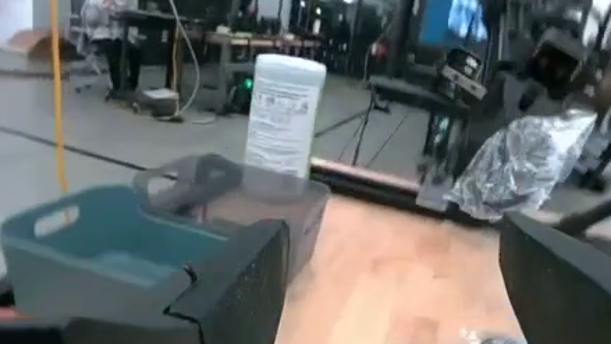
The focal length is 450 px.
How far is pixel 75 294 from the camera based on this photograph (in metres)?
0.35

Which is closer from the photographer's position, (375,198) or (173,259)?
(173,259)

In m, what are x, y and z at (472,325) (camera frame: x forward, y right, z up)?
(0.453, 0.171, -0.156)

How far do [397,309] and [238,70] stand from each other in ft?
15.48

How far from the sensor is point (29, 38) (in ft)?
17.79

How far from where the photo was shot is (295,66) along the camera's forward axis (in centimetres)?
64.4

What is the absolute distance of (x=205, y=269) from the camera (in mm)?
76

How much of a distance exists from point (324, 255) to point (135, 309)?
50.0 centimetres

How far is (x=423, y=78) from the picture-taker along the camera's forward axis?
1282mm

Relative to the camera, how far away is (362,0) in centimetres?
507.1

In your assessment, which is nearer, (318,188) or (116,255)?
(116,255)

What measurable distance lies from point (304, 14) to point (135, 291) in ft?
16.98

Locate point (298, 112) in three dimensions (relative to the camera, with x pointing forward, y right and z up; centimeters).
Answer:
(65.4, -0.9, 8.7)

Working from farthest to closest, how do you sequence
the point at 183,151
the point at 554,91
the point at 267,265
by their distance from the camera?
the point at 183,151 → the point at 554,91 → the point at 267,265

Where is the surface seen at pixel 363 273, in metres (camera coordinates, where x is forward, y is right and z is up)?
(0.526, 0.069, -0.117)

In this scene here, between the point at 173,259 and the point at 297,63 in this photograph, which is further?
the point at 297,63

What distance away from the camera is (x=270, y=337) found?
9.2cm

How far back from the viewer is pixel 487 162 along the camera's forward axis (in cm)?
33.7

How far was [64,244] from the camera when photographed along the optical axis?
438 mm

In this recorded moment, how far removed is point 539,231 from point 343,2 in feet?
17.65

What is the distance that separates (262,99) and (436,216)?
32.8 centimetres

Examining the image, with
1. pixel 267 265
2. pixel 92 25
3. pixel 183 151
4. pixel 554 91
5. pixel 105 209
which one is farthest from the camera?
pixel 92 25

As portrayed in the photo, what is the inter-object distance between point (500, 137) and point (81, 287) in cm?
33.4
